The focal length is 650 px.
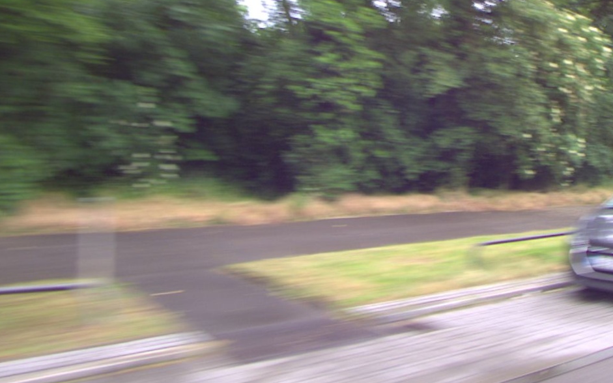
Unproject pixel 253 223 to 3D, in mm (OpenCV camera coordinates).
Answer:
(-939, 570, 12135)

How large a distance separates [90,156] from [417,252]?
7328mm

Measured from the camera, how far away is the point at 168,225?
11615 mm

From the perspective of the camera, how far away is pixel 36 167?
13.2 meters

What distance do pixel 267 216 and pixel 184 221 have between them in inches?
63.6

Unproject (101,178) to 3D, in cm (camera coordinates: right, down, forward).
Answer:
(-457, -30, 1533)

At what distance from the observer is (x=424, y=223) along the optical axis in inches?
525

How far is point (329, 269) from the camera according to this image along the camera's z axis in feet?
26.9

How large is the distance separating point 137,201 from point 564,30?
12.0 m

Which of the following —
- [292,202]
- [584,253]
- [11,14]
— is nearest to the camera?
[584,253]

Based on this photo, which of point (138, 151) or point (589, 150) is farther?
point (589, 150)

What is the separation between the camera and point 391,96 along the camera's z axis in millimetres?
16011

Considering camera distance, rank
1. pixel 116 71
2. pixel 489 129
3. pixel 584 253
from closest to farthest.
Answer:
1. pixel 584 253
2. pixel 116 71
3. pixel 489 129

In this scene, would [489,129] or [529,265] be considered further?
[489,129]

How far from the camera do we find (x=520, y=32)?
17650mm

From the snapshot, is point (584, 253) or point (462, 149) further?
point (462, 149)

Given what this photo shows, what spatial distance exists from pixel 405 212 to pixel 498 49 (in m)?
4.35

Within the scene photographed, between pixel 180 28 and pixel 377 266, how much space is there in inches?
406

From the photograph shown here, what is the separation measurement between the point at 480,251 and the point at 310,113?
5.85 m

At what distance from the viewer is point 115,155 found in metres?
14.2

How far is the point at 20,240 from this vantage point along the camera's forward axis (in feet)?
32.9

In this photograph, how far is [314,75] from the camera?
13.7 meters

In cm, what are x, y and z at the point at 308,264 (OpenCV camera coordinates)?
(5, 90, 846)
